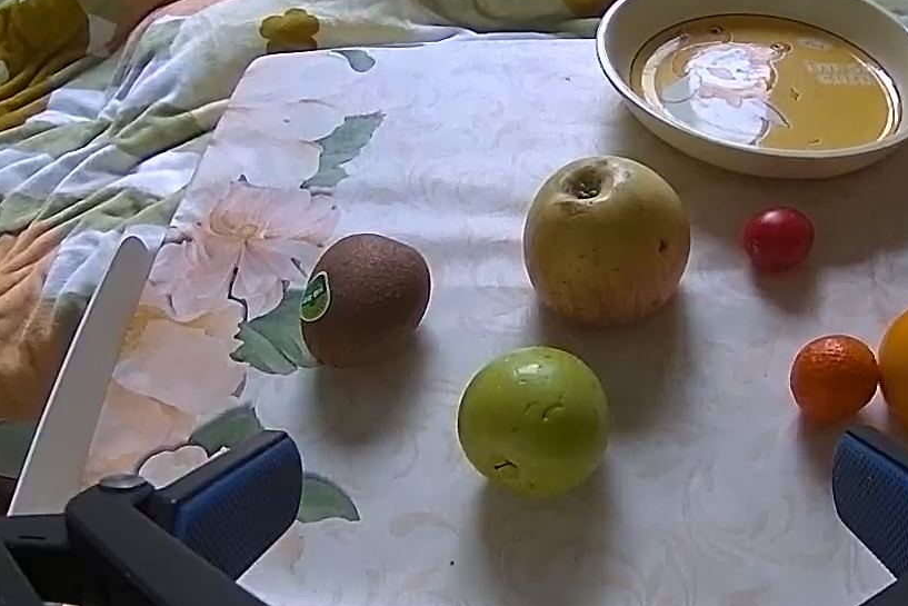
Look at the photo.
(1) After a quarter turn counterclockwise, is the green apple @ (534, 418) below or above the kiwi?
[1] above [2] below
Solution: [1] above
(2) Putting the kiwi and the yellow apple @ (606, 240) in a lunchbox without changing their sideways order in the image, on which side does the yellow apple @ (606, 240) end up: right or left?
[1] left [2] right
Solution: [2] right
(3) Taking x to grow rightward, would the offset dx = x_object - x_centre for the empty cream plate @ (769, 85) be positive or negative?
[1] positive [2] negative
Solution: [1] positive
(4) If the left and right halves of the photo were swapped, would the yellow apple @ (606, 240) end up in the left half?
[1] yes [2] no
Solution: [1] yes
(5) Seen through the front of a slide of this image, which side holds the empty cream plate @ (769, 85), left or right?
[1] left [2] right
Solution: [2] right
